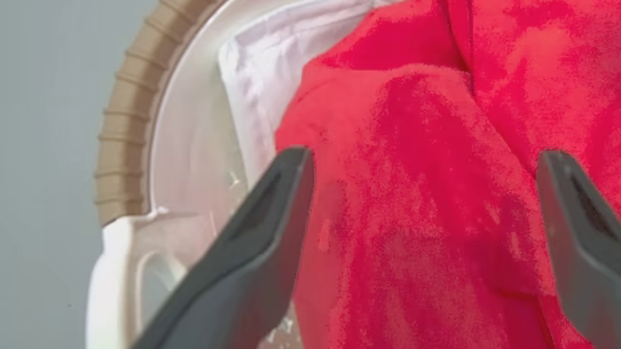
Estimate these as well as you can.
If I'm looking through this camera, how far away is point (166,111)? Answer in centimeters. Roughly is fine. 16cm.
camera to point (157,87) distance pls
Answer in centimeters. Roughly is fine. 15cm.
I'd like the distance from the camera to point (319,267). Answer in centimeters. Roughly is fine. 14cm.
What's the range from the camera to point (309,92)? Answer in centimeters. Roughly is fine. 16cm.
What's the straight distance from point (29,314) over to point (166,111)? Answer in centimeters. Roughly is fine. 21cm.
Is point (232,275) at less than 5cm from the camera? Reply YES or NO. NO.
